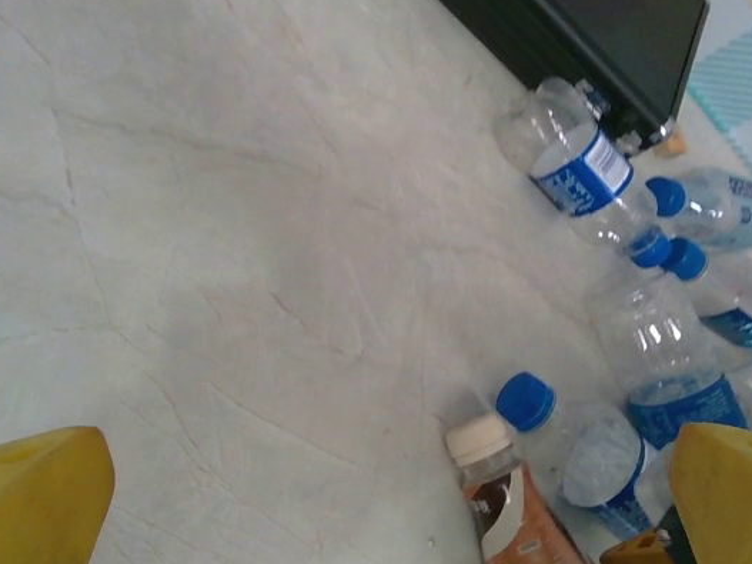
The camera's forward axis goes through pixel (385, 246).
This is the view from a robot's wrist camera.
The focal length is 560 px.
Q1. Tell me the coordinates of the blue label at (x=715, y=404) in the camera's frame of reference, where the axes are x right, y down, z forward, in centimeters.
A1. (20.6, 9.9, 34.6)

